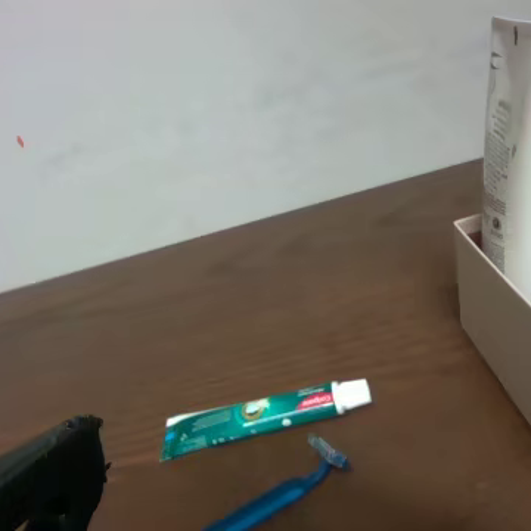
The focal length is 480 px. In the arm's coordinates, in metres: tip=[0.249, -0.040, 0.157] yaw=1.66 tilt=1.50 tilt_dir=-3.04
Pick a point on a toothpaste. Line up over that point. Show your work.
Toothpaste: pixel (198, 429)
Going straight down, the gripper lands: below the picture
Offset right in the picture ≈ -0.114 m
Offset up in the picture ≈ 0.158 m
Picture right, in the arm's axes = (cos(yaw), sin(yaw)) = (cos(1.66), sin(1.66)) = (-0.089, 0.996)
Picture up, in the arm's axes = (-sin(yaw), cos(yaw)) = (-0.996, -0.089)
Move = offset right × picture right + offset up × picture up = -0.114 × (-0.089, 0.996) + 0.158 × (-0.996, -0.089) = (-0.147, -0.128) m
New position = tip + move = (0.249, -0.040) + (-0.147, -0.128) = (0.102, -0.168) m
Distance to move = √((-0.147)² + (-0.128)²) = 0.195 m
Lined up before moving (within 0.02 m)? 0.195 ≥ 0.02, so no
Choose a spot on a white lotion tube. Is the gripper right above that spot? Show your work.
White lotion tube: pixel (522, 132)
Going straight down, the gripper lands: below the picture
Offset right in the picture ≈ 0.101 m
Offset up in the picture ≈ 0.173 m
Picture right, in the arm's axes = (cos(yaw), sin(yaw)) = (cos(1.66), sin(1.66)) = (-0.089, 0.996)
Picture up, in the arm's axes = (-sin(yaw), cos(yaw)) = (-0.996, -0.089)
Move = offset right × picture right + offset up × picture up = 0.101 × (-0.089, 0.996) + 0.173 × (-0.996, -0.089) = (-0.181, 0.085) m
New position = tip + move = (0.249, -0.040) + (-0.181, 0.085) = (0.068, 0.045) m
Distance to move = √((-0.181)² + 0.085²) = 0.200 m
Lined up (within 0.02 m)? 0.200 ≥ 0.02, so no
